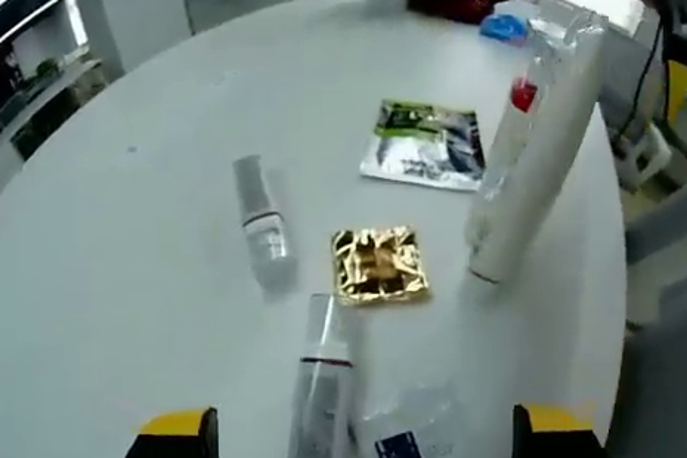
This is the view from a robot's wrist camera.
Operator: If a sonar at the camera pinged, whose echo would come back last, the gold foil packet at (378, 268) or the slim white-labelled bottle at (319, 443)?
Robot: the gold foil packet
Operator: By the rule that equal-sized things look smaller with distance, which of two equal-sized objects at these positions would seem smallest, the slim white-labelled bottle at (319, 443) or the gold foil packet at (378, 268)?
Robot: the gold foil packet
